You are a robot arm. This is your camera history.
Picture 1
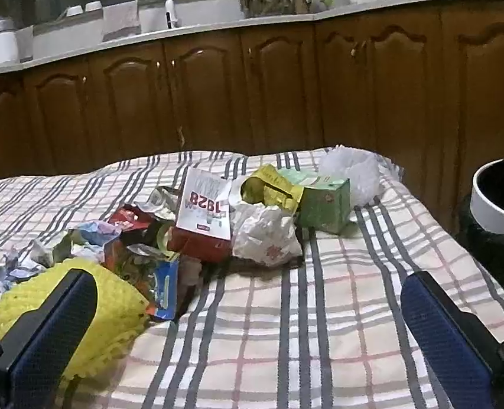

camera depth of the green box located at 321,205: 34.9 centimetres
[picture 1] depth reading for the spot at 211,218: 31.5 centimetres
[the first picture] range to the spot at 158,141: 164.2 centimetres
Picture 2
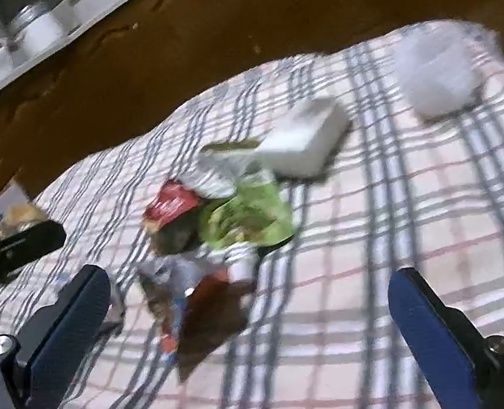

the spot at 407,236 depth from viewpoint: 19.6 centimetres
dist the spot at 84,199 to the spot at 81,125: 96.6 centimetres
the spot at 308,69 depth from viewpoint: 45.0 centimetres
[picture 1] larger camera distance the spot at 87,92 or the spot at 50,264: the spot at 87,92
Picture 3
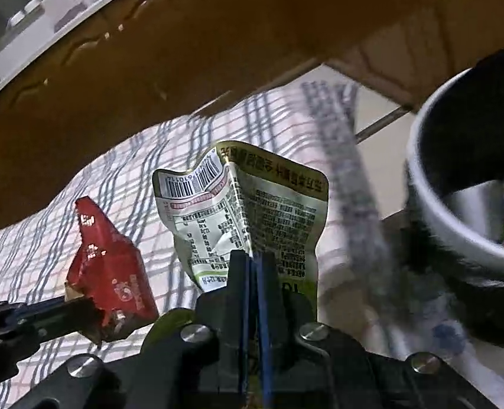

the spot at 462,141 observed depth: 25.0 centimetres
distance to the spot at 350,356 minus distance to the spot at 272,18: -136.9 centimetres
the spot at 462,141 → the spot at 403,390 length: 24.4 centimetres
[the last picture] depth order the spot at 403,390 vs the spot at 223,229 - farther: the spot at 223,229
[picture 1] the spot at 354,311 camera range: 24.7 centimetres
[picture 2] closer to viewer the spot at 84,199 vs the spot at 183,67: the spot at 84,199
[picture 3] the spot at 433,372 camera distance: 6.8 centimetres
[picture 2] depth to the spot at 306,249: 23.7 centimetres
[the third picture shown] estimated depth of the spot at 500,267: 14.4 centimetres
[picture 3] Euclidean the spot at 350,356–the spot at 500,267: 12.0 centimetres
